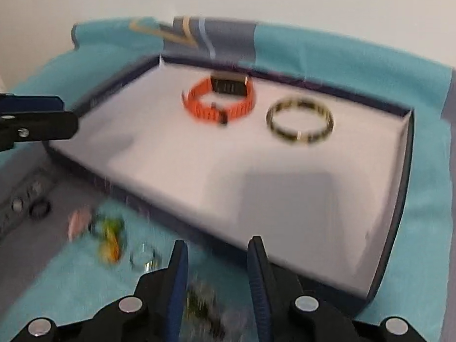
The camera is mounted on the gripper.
Input: How much is the width of the watch located at [231, 84]? Give it in metres.
Output: 0.069 m.
